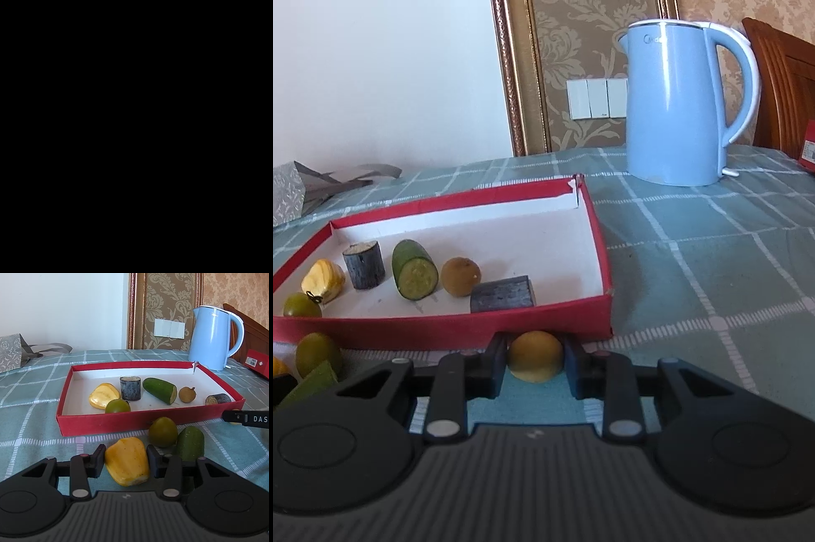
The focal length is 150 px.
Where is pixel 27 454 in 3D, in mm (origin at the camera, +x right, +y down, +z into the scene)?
(-129, 57, 150)

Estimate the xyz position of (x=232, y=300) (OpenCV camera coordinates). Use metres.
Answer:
(0.712, -0.762, 0.732)

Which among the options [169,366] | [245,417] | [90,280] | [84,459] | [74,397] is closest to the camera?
[84,459]

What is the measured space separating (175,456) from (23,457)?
17.1cm

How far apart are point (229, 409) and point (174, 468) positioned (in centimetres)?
21.1

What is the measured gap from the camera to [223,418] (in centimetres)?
22.6

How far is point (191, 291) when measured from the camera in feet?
2.02

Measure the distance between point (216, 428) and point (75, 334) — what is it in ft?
2.42

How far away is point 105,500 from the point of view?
2.14 inches

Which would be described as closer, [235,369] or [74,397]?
[74,397]

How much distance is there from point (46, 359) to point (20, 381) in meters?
0.19

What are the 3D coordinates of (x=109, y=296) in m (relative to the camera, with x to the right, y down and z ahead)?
(-0.114, -0.554, 0.617)

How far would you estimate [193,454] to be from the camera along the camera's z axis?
0.466 ft

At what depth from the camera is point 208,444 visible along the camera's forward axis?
19.4cm

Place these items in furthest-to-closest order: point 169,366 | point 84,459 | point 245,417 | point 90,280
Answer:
1. point 90,280
2. point 169,366
3. point 245,417
4. point 84,459

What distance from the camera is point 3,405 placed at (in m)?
0.23

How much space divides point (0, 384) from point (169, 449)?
0.45m

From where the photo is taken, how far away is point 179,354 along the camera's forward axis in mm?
625

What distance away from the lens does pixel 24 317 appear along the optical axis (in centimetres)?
52.6

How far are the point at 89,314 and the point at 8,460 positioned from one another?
73.2 cm

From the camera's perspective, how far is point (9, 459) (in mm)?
136

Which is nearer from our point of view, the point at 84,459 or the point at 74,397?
the point at 84,459

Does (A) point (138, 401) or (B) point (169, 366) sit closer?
(A) point (138, 401)
